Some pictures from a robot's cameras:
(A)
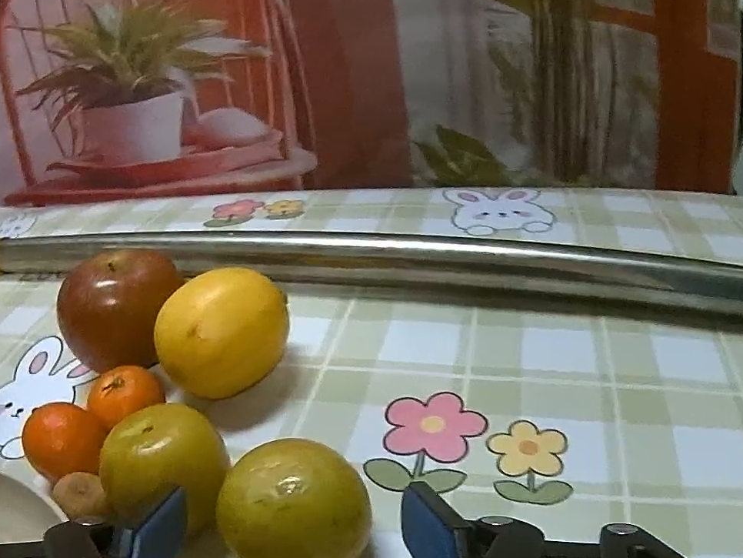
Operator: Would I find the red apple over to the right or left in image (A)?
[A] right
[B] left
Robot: [B] left
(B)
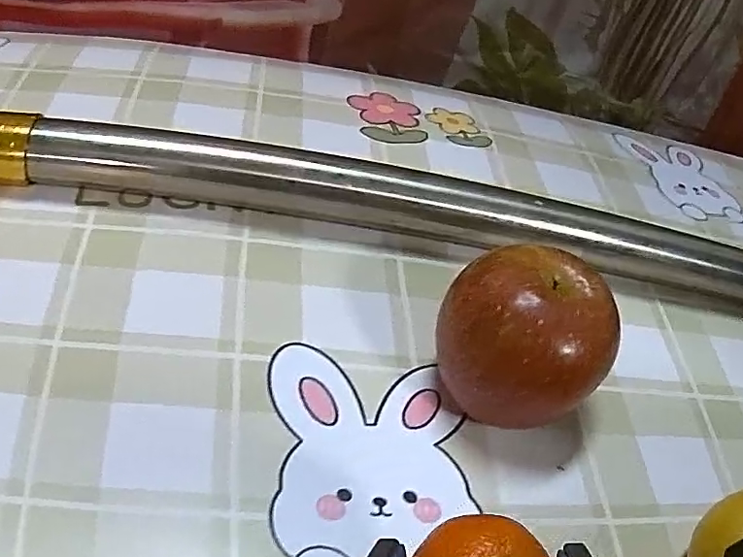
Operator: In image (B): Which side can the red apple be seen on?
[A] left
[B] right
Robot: [B] right
